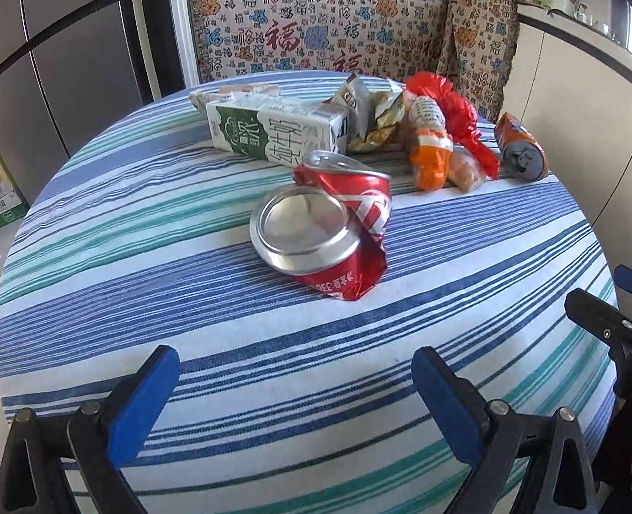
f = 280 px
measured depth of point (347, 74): 17 inches.
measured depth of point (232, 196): 8 inches.
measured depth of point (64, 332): 4 inches.
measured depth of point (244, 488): 3 inches.
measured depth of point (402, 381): 5 inches.
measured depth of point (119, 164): 9 inches.
